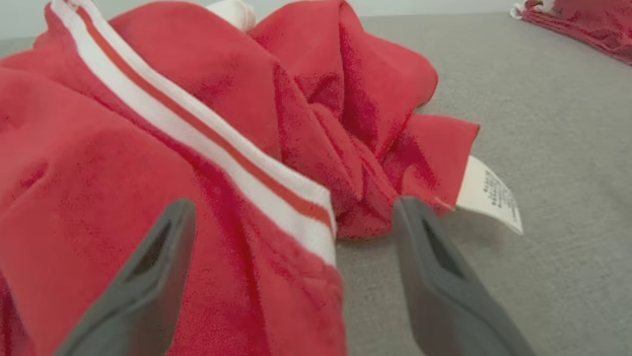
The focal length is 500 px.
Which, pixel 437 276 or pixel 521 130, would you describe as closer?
pixel 437 276

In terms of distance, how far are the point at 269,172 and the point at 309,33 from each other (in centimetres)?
12.6

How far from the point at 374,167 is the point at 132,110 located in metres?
0.105

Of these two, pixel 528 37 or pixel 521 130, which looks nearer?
pixel 521 130

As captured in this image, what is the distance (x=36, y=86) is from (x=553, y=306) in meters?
0.217

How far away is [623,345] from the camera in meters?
0.204

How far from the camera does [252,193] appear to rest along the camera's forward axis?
0.489 ft

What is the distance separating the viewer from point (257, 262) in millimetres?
146

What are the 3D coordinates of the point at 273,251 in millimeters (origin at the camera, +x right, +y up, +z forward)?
(-13, -21, 145)

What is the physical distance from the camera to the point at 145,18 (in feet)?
0.658

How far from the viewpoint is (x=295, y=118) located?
0.192m

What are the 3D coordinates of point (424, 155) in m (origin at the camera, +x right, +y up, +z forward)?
(0.050, 0.010, 0.231)

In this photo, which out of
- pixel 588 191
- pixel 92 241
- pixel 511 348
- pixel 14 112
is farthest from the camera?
pixel 588 191

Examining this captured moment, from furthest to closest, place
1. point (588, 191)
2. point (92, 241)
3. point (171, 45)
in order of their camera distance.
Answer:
1. point (588, 191)
2. point (171, 45)
3. point (92, 241)

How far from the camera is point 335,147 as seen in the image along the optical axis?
0.207 metres

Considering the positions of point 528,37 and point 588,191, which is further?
point 528,37

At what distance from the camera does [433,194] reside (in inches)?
8.47

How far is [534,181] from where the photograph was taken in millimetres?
271

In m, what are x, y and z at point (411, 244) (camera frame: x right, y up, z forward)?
(0.018, -0.013, 0.096)

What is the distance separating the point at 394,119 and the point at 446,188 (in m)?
0.046

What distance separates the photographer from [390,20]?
460 millimetres

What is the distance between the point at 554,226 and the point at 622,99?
0.182 meters

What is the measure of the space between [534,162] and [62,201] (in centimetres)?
24.6
